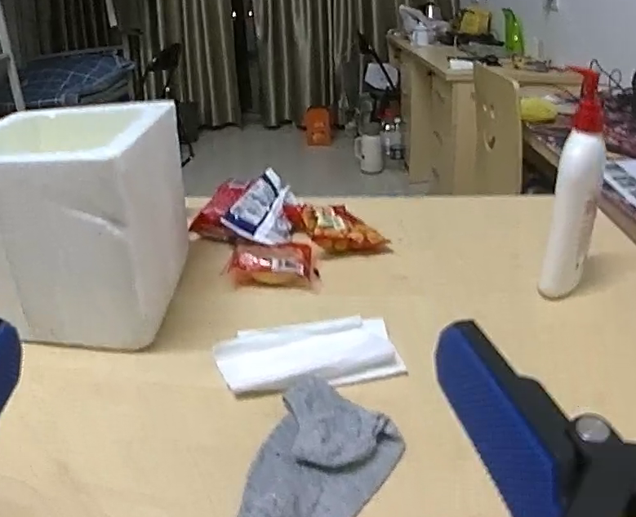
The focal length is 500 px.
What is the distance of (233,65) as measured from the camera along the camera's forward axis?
140.71 inches

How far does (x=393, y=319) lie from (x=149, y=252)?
20.3 cm

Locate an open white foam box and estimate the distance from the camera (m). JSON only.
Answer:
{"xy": [62, 219], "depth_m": 0.309}

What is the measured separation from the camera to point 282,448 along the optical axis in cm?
29.0

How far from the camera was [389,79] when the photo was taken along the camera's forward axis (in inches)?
115.48

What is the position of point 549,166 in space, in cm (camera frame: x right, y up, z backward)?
(47.8, 16.7, -93.5)

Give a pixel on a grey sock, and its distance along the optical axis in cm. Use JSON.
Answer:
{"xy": [316, 470], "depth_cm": 27.4}

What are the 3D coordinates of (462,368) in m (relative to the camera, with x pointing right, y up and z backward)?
(0.032, -0.025, -0.107)

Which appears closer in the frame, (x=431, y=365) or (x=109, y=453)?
(x=109, y=453)

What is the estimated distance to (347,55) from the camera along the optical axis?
342.5cm

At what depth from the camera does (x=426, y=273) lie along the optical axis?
480 mm

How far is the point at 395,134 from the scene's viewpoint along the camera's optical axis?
2846 millimetres

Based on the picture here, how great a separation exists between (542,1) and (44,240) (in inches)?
88.30

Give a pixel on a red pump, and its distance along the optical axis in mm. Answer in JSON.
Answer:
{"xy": [573, 193], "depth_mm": 383}

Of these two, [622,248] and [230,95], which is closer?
[622,248]

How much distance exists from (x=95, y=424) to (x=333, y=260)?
11.06 inches

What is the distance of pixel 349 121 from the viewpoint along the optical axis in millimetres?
3476

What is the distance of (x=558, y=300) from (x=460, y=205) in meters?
0.22

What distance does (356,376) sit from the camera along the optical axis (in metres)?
0.35

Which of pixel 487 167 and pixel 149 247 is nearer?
pixel 149 247
